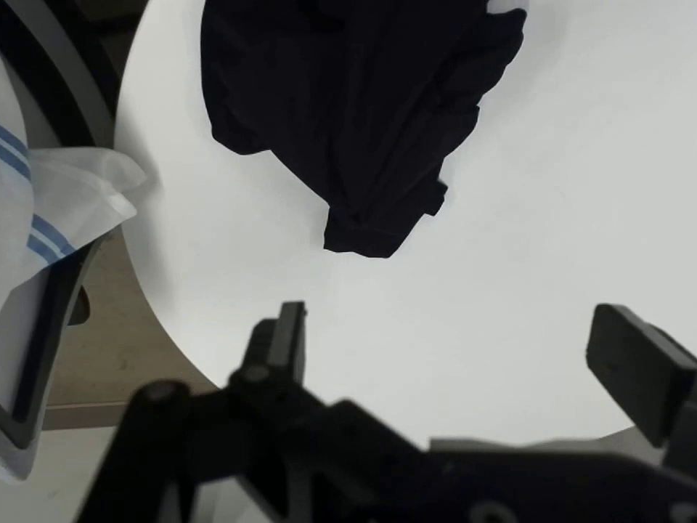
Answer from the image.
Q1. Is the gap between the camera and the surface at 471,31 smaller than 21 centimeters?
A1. No.

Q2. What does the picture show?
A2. A crumpled dark cloth lies on a white rounded table, with black gripper jaws in the foreground and a striped fabric off to the left.

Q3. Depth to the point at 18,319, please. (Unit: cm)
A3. 50.1

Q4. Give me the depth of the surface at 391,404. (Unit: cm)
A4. 80.7

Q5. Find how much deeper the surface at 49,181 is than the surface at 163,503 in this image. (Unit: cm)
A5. 36.1

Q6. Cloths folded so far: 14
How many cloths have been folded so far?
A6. 14 cloths

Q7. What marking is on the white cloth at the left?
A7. Blue stripes

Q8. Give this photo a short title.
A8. Robot gripper over a tabletop

